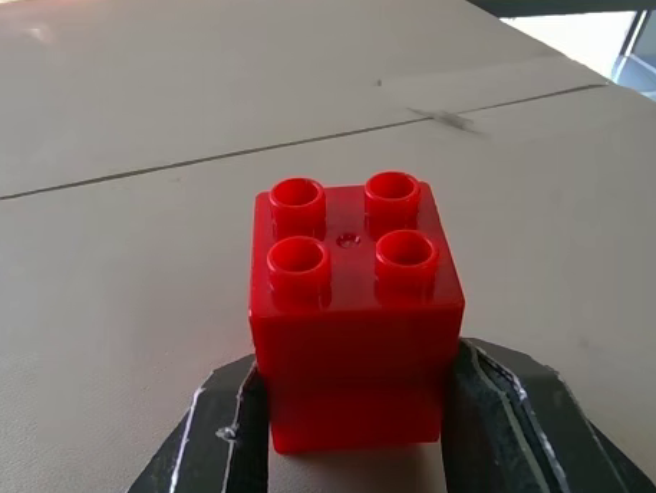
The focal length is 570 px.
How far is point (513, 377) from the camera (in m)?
0.074
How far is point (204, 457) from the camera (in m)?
0.066
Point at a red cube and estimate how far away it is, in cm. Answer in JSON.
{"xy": [356, 293], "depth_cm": 8.0}
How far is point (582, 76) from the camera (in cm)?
22.8
